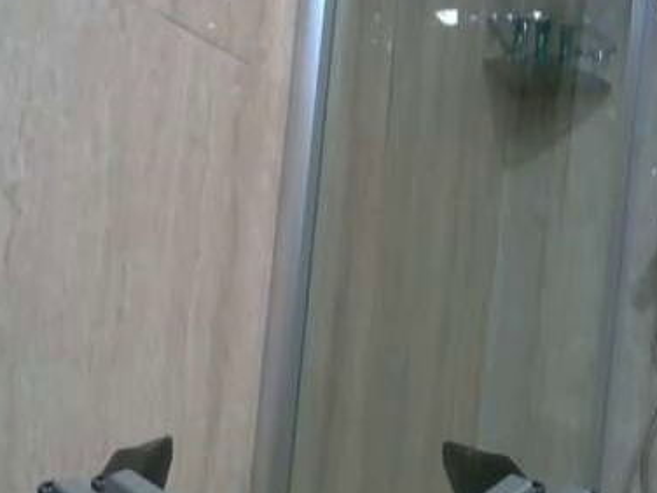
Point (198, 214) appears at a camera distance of 63.6 centimetres.
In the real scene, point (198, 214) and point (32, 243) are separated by 19.1 centimetres, point to point.
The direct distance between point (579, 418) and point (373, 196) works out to 29.1 centimetres.
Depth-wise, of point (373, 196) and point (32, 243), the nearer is point (32, 243).
